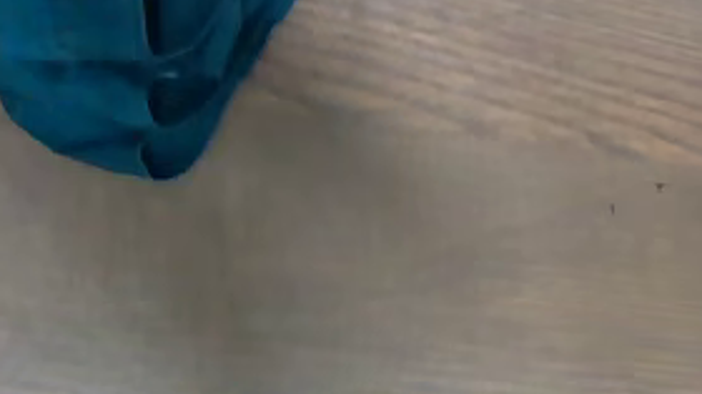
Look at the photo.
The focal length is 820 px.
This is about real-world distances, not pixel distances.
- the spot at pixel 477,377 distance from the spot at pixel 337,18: 22 centimeters
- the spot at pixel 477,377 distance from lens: 43 centimeters
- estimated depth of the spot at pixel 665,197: 49 centimeters
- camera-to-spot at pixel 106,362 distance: 40 centimeters
